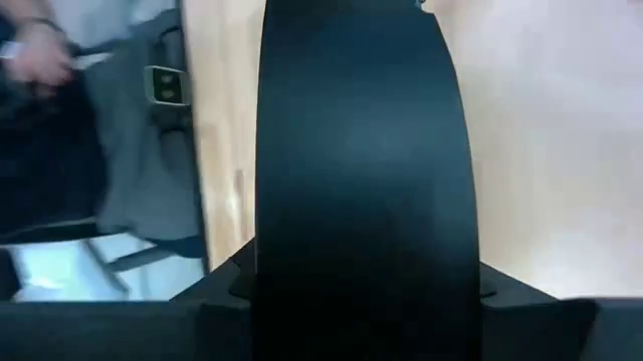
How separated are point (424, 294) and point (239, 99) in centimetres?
33.8

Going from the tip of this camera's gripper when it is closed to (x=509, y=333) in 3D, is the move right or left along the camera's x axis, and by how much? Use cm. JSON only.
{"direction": "right", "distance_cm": 1.9}

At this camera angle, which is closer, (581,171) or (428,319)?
(428,319)

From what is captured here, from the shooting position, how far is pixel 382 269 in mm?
65

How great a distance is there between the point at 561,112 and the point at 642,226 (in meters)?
0.069

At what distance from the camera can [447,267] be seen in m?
0.065

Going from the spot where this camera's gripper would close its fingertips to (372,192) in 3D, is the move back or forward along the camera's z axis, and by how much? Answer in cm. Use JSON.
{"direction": "back", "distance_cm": 4.1}

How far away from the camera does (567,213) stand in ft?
0.589

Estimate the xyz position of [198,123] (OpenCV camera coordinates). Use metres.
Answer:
(-0.154, -0.073, 0.410)

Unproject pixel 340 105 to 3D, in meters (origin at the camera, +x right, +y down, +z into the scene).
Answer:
(0.004, -0.017, 0.072)

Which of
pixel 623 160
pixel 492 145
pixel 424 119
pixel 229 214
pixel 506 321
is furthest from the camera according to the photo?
pixel 229 214

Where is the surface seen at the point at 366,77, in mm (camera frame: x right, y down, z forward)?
(10, -24, 74)

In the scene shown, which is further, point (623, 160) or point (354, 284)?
point (623, 160)

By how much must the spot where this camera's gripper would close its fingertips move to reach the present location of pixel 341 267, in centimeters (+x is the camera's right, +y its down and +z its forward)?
(-0.7, -0.1, -4.4)

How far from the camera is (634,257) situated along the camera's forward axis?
0.532 ft

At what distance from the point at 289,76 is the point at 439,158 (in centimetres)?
3.8

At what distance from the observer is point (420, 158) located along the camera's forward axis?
0.070m

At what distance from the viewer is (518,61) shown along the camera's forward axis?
0.643 ft

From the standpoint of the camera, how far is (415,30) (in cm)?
8.0

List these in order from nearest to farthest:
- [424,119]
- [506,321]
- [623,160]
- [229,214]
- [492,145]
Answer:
[506,321] → [424,119] → [623,160] → [492,145] → [229,214]

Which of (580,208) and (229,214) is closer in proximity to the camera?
(580,208)

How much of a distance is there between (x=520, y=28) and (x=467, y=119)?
6.0 centimetres

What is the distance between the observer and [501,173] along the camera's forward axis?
20.1 centimetres

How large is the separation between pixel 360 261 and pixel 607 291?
0.179 meters

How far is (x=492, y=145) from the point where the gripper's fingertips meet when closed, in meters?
0.143

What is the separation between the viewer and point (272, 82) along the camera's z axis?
73 mm
